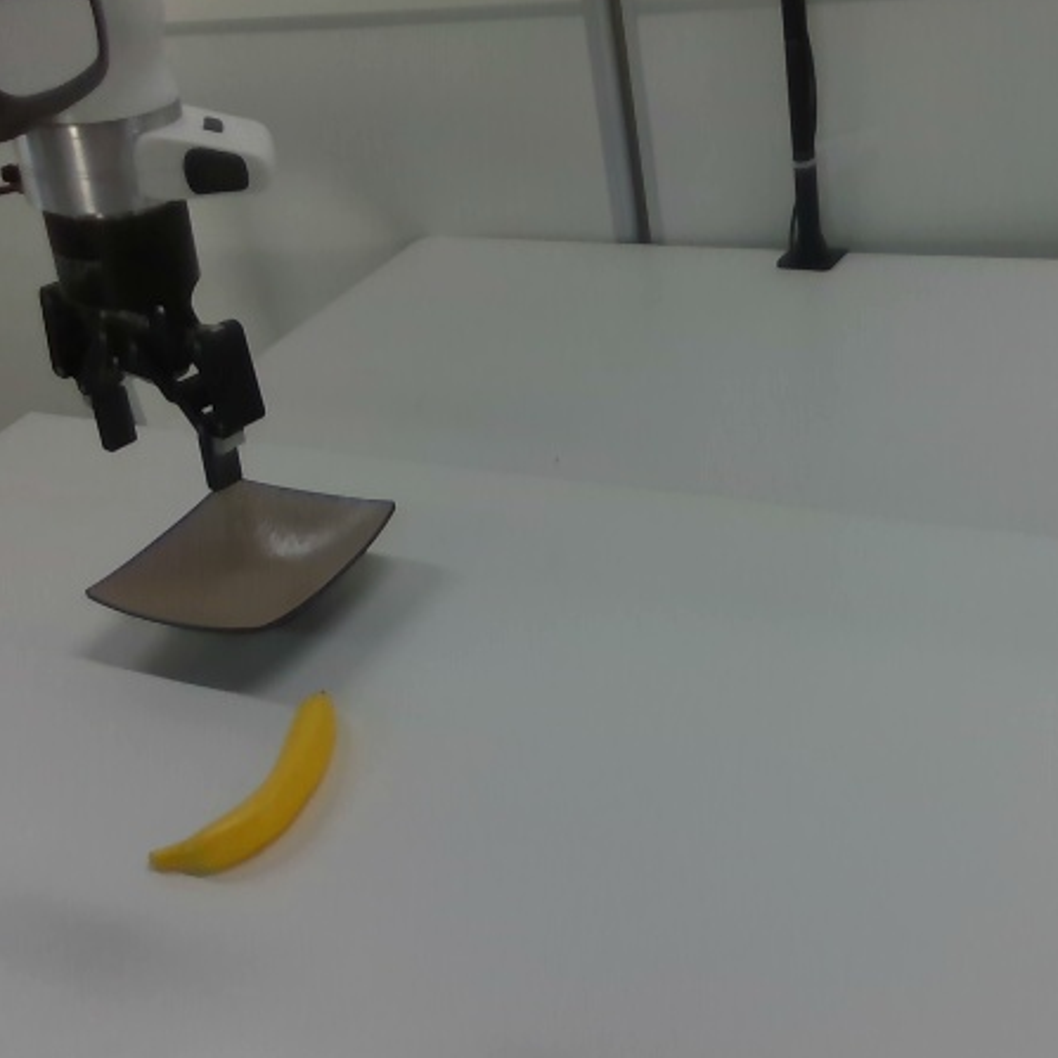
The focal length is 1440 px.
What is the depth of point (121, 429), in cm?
88.5
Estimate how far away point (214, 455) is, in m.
0.830
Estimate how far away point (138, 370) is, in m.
0.825
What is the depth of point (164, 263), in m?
0.777
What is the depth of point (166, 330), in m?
0.792
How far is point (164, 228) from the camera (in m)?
0.770
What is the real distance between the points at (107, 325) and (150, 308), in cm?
4.3
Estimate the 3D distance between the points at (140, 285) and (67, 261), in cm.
4.0
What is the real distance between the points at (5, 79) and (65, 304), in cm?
21.9
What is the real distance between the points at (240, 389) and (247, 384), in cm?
0.8
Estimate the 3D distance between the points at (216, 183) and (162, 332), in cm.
9.2
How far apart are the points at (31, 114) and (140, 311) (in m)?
0.150
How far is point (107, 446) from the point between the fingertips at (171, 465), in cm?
4.5
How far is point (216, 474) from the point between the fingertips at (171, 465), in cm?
5.2
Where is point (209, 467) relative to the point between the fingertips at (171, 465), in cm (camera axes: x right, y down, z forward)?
3.4, 0.4, -4.0
